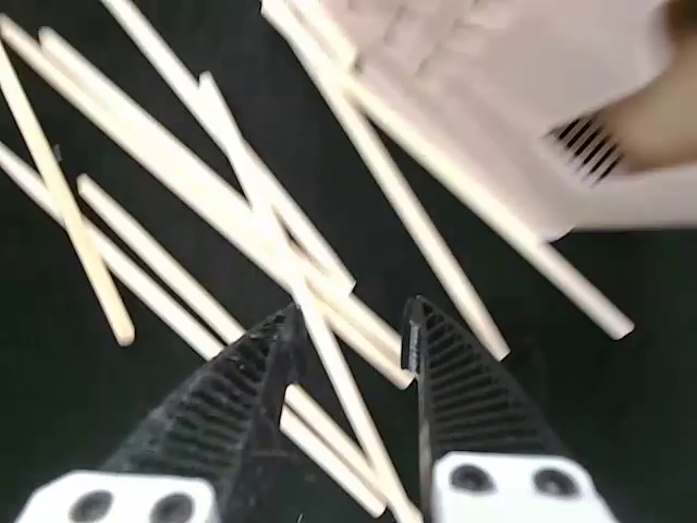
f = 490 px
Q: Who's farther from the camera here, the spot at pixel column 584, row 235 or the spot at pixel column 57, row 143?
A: spot at pixel column 584, row 235
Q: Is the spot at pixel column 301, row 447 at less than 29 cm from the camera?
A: yep
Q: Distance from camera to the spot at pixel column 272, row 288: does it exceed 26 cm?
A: nope
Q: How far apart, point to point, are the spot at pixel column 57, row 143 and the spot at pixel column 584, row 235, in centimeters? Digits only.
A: 20.4
